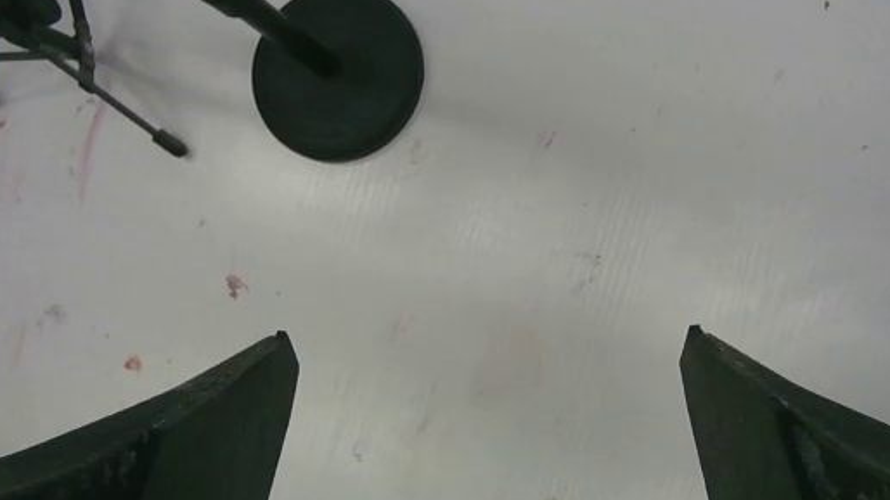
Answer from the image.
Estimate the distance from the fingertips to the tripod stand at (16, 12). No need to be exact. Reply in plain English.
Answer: 42 cm in a straight line.
